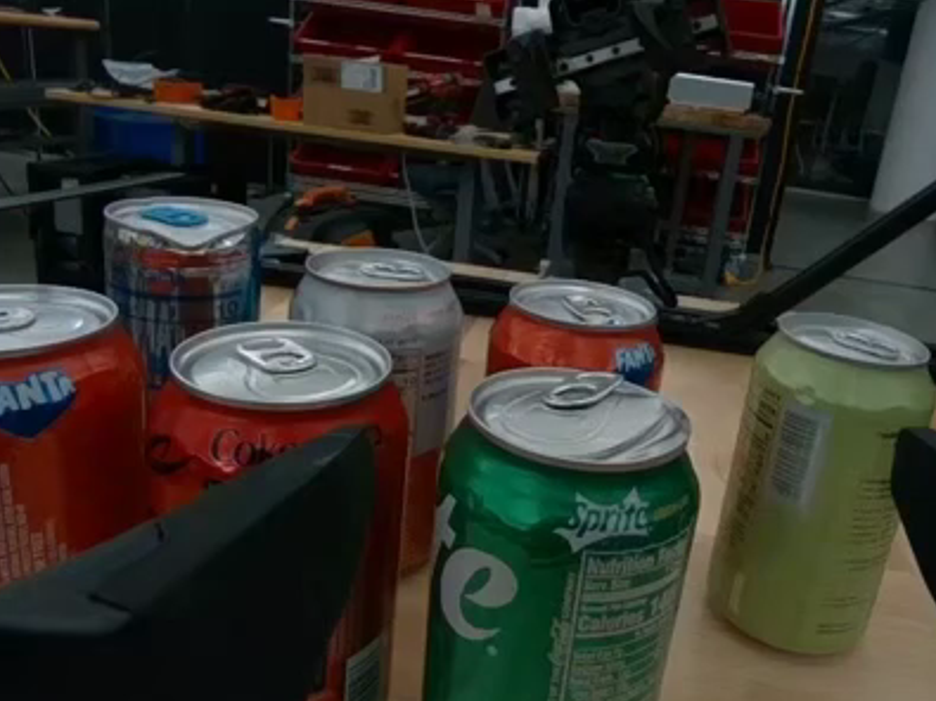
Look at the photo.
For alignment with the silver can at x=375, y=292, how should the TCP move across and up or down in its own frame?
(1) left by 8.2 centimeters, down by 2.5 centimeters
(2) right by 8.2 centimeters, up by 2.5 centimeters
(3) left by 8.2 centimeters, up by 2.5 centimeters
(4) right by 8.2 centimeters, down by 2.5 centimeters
(1) left by 8.2 centimeters, down by 2.5 centimeters

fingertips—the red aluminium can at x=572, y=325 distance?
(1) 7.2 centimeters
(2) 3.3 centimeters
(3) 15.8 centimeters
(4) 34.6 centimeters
(3) 15.8 centimeters

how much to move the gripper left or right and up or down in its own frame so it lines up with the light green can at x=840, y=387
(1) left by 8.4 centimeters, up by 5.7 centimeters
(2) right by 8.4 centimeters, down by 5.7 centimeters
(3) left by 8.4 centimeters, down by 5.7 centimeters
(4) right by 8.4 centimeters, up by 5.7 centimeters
(2) right by 8.4 centimeters, down by 5.7 centimeters

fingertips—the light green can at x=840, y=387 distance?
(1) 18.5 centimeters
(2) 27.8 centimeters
(1) 18.5 centimeters

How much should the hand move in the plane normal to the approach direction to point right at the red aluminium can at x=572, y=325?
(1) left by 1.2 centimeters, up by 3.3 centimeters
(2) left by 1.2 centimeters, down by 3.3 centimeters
(2) left by 1.2 centimeters, down by 3.3 centimeters

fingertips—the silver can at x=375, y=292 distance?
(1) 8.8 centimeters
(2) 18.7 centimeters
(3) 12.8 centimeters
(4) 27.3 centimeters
(2) 18.7 centimeters

